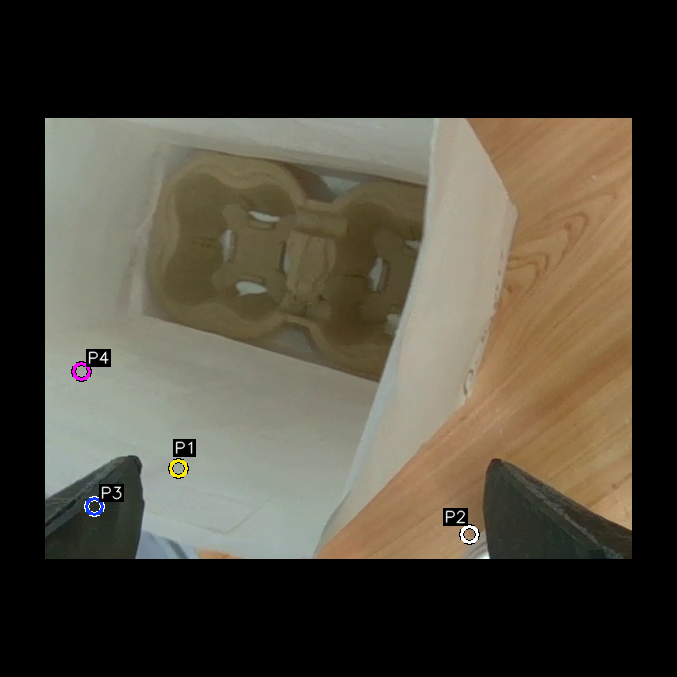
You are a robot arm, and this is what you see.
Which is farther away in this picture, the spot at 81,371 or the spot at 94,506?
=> The more distant is the spot at 81,371.
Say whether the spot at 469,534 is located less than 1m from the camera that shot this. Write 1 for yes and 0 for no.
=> 1
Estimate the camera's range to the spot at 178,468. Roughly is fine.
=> I'd estimate 0.21m.
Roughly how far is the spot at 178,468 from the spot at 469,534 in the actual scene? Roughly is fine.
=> 0.26m
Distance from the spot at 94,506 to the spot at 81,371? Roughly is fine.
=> I get 0.20m.
